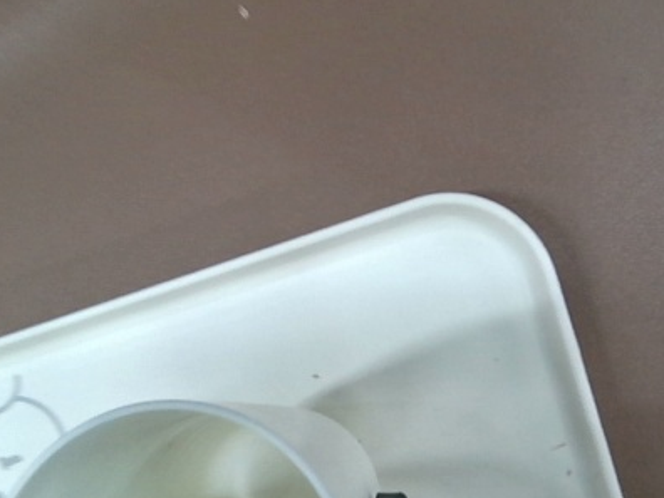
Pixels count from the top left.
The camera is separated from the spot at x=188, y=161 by 23.8 centimetres.
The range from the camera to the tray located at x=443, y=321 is 20.2 centimetres.
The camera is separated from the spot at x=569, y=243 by 19.5 centimetres.
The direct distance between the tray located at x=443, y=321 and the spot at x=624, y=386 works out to 5.9 centimetres.
